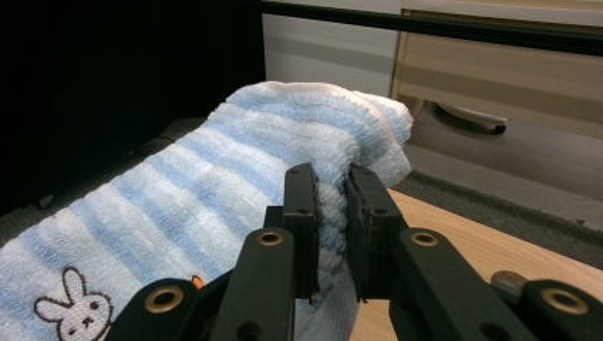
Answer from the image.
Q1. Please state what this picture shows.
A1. The picture shows a black gripper holding a blue and white striped towel near a wooden surface.

Q2. Has the point at <251, 117> got more than 7 cm of space between it and the camera? Return a boolean.
A2. true

Q3. Which one is closer up, the point at <498, 78> or the towel at <235, 171>?
A3. towel

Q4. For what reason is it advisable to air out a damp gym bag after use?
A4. Airing it out allows moisture to evaporate, which helps to prevent mould and unpleasant odours.

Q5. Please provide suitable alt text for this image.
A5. A striped towel with an embroidered rabbit is held between the jaws of a black gripper.

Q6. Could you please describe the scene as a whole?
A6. A black two-jawed gripper is pinching a light blue and white striped towel, which has an embroidered rabbit near one corner. A light wooden surface lies beneath and beside the gripper. The background includes pale furniture-like panels, a grey floor area and a large dark region on the left.

